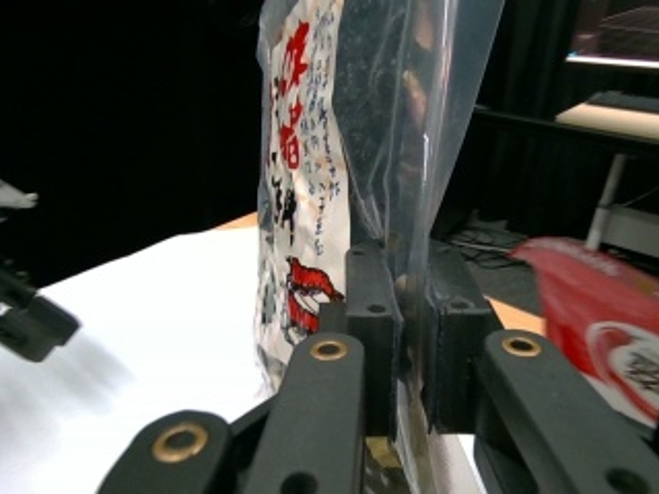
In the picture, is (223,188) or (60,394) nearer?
(60,394)

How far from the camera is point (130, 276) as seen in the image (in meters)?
0.585

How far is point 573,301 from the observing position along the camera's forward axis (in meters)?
0.244

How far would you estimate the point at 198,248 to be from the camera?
655mm

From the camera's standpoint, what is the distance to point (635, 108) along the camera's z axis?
4.317ft

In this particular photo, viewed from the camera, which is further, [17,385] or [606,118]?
[606,118]

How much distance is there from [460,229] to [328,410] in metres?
2.288

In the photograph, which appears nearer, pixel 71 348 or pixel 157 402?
pixel 157 402

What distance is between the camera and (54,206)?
1.272 metres

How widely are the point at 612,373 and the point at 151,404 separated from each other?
35.9 centimetres

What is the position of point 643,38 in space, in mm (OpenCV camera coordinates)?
(961, -641, 1293)

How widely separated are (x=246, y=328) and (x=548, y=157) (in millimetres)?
1938

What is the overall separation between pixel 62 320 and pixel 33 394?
101 mm

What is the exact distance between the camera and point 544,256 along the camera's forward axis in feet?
0.843

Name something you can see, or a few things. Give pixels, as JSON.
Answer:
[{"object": "clear zip bag", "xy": [359, 132]}]

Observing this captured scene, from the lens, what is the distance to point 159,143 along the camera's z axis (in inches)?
55.73

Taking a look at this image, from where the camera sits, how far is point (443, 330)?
3.27 inches

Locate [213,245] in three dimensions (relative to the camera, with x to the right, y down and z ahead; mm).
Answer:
(-166, -2, 660)
